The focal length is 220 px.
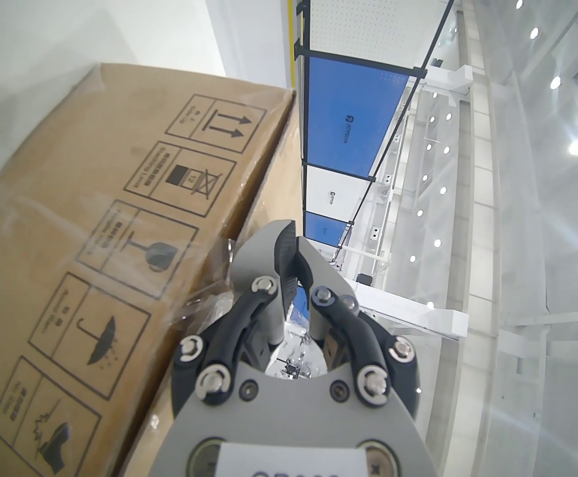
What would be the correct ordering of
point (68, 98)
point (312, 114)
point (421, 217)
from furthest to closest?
point (421, 217)
point (312, 114)
point (68, 98)

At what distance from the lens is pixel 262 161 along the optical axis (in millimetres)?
114

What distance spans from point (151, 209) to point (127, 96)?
92mm

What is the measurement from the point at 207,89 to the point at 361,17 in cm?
226.4

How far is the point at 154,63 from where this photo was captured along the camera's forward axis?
194 mm

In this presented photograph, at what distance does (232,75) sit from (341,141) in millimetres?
1759

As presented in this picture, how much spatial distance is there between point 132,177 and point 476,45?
8.37 meters

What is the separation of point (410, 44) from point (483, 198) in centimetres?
428.3

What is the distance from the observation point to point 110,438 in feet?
0.22

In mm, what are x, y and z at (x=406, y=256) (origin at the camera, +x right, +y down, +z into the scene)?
(2995, 492, 5754)

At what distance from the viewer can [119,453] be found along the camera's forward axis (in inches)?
2.70

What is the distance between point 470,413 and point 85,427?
598.8cm

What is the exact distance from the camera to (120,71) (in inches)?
5.55

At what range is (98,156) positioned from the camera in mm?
112

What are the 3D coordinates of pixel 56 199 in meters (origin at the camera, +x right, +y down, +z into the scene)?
(-0.123, -0.020, 0.103)

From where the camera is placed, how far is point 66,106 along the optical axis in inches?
5.21

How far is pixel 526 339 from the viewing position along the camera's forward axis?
11.173 feet

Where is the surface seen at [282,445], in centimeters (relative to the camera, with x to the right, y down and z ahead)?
(-0.3, 4.7, 4.7)

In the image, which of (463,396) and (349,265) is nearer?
(463,396)

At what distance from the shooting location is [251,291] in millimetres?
88

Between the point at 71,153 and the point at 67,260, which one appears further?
the point at 71,153

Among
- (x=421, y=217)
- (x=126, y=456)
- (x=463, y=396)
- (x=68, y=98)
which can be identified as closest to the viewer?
(x=126, y=456)

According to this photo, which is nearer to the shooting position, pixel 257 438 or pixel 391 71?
pixel 257 438
